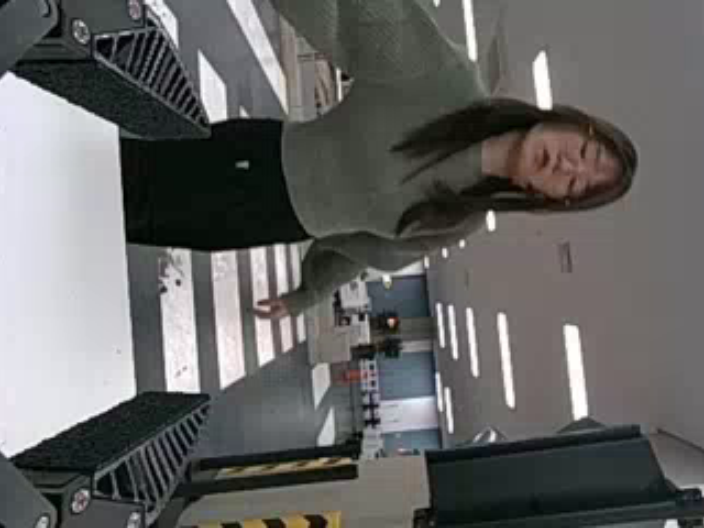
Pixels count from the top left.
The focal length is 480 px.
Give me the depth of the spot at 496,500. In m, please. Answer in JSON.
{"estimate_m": 1.422}
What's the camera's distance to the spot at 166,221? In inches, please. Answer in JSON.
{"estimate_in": 39.5}
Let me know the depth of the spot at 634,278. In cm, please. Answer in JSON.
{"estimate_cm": 295.6}
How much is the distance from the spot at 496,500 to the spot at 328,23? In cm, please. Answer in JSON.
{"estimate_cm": 137.0}
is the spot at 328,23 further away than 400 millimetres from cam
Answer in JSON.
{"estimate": true}
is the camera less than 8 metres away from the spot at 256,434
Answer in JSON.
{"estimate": true}
